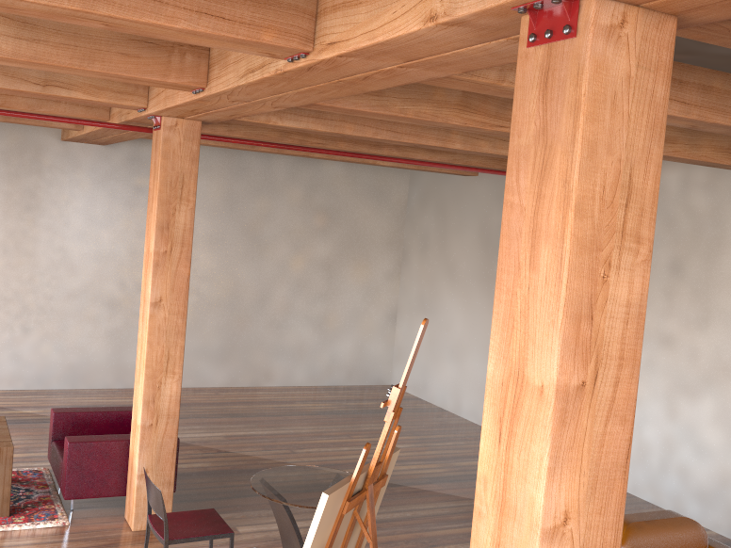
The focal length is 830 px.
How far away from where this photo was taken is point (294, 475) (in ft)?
16.2

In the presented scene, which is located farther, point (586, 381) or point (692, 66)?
point (692, 66)

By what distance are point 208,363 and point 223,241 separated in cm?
166

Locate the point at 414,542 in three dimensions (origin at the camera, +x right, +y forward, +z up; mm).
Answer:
(373, 6517, -2082)

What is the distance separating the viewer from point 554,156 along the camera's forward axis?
7.18 feet

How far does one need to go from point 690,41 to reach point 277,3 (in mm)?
1889

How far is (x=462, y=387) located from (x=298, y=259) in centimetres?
287

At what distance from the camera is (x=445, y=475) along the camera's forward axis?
27.3 feet

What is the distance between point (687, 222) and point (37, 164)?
7.31 metres

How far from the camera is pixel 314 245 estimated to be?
11744mm

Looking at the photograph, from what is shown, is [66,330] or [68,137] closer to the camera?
[68,137]

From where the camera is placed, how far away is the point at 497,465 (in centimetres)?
234

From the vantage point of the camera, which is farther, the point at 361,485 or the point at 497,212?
the point at 497,212

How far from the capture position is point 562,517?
2209 millimetres

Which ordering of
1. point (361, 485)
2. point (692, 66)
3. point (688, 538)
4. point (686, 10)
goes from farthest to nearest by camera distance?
point (688, 538) → point (692, 66) → point (361, 485) → point (686, 10)

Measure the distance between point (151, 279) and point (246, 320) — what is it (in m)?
5.37

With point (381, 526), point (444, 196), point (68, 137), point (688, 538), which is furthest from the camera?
point (444, 196)

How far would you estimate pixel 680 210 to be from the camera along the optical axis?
792cm

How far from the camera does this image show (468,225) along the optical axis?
11.0 m

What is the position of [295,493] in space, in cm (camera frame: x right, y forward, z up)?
(-39, 464, -122)

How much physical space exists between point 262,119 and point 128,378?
5.58 m

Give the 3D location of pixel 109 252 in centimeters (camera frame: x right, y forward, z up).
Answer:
(-324, 1044, 27)

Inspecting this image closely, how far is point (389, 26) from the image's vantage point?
277 centimetres
